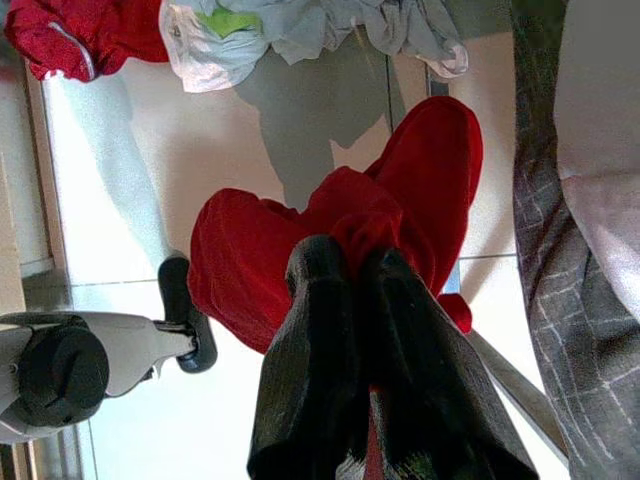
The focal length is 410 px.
Question: Please report the distance between the lens and point x=146, y=20.
A: 0.557 metres
B: 1.178 metres
C: 0.263 metres
D: 0.125 metres
Answer: A

Question: Which has more distance from the camera: point x=616, y=328 or point x=141, y=204?
A: point x=141, y=204
B: point x=616, y=328
Answer: A

Question: Which is closer: point x=128, y=284, point x=98, y=36?
A: point x=98, y=36
B: point x=128, y=284
Answer: A

Question: Which is nearer to us in this shot, point x=338, y=226 or point x=550, y=200?
A: point x=550, y=200
B: point x=338, y=226
Answer: B

Question: How far off is point x=550, y=200 from point x=146, y=20?
A: 0.571 metres
B: 2.295 metres
C: 1.145 metres
Answer: A

